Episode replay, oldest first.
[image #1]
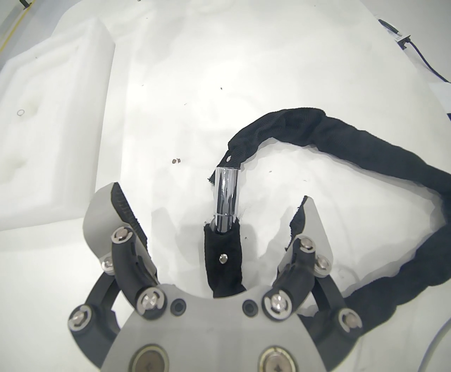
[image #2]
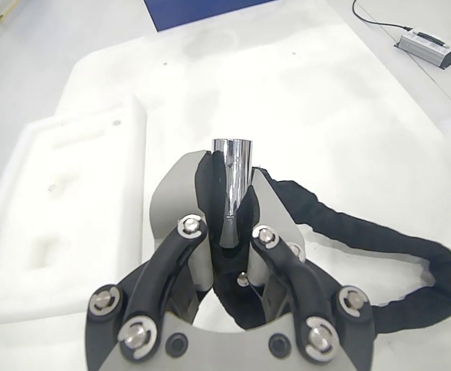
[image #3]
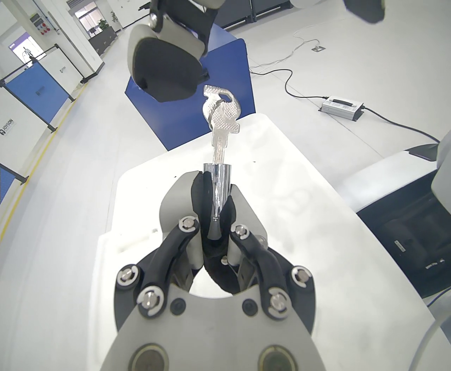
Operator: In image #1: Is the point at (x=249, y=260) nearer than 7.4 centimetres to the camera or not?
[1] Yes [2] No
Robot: 2
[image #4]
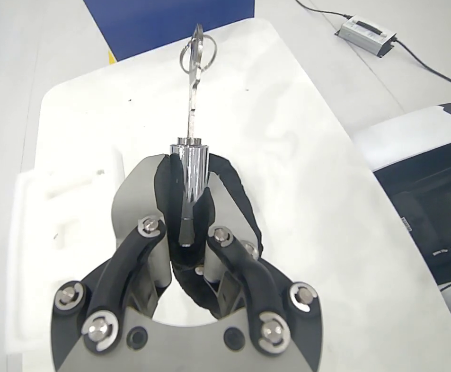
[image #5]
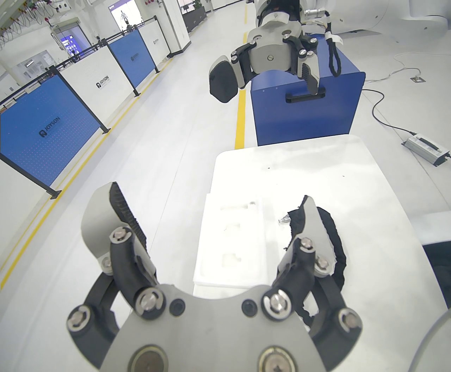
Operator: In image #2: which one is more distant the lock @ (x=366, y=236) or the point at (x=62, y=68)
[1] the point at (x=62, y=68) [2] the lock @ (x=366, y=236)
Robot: 1
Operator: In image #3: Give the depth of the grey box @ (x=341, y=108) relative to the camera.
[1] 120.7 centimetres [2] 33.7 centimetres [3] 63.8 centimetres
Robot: 1
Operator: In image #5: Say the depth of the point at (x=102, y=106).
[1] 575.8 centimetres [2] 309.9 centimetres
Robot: 2
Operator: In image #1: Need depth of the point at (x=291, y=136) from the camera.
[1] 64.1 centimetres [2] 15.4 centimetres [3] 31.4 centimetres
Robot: 2
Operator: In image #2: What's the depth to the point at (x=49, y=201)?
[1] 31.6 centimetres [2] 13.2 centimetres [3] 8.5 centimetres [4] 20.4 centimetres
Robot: 1
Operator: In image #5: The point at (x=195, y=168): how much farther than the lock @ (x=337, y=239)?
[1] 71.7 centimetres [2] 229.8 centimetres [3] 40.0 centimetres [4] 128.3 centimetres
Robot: 4
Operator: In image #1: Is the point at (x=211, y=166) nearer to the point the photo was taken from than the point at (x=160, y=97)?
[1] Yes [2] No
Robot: 1
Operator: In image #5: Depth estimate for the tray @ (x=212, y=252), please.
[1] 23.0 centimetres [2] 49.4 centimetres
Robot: 2
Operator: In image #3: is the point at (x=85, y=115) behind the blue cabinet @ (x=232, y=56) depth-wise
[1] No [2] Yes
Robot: 2
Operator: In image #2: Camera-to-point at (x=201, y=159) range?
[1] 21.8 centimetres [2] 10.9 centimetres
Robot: 2
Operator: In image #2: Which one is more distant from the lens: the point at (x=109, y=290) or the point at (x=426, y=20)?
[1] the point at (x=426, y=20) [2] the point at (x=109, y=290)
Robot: 1
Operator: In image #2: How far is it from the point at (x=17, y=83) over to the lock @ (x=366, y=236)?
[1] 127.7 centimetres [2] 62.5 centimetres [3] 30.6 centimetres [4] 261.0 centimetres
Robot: 4
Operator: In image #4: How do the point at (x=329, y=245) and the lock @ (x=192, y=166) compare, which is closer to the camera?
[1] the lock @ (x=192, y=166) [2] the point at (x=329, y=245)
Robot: 1
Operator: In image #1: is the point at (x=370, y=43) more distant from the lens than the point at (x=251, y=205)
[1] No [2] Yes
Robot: 2
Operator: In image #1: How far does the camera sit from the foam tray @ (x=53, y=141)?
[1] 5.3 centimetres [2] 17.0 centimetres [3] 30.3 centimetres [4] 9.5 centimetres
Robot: 2
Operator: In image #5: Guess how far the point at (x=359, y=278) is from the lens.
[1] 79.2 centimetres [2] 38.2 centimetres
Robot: 2
